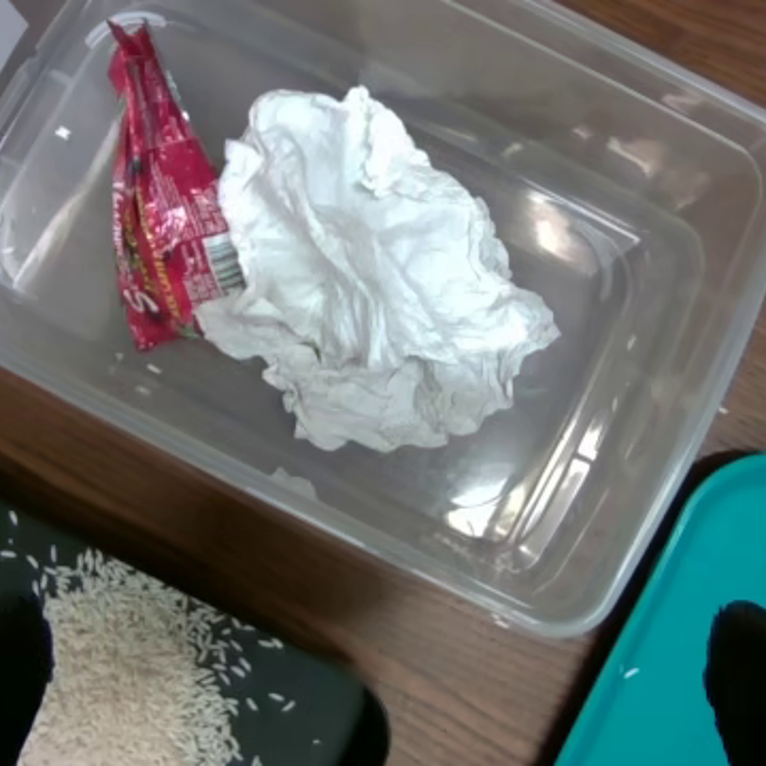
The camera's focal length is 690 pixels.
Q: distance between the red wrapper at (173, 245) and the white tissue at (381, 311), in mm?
95 mm

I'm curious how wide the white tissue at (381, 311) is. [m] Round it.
0.12 m

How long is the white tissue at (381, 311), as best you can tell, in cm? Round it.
16 cm

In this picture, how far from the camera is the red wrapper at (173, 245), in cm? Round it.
30 cm

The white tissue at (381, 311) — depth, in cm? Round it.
29 cm

